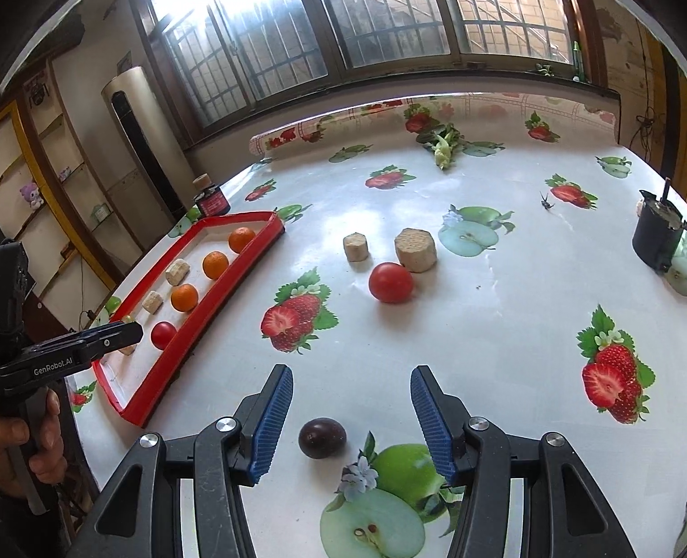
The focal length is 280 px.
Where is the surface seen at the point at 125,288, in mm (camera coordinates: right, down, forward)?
(-414, 9, 403)

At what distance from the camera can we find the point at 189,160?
1.909m

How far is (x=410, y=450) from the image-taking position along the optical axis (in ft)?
0.438

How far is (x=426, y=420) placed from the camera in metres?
0.089

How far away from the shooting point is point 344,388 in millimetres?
177

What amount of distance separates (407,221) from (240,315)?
0.662ft

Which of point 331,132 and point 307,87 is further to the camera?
point 307,87

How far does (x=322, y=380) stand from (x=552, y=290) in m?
0.196

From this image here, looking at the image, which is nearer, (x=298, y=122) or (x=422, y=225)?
(x=422, y=225)

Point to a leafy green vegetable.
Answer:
(441, 145)

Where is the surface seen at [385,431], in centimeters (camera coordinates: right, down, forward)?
(2.5, 9.2, 14.8)

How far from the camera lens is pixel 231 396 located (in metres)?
0.195

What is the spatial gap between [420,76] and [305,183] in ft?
3.290

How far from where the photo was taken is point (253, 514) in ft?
0.400

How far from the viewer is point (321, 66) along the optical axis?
1266 mm

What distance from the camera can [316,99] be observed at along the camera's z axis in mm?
1258

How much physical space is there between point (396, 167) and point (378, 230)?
182 millimetres

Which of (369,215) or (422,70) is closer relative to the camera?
(369,215)
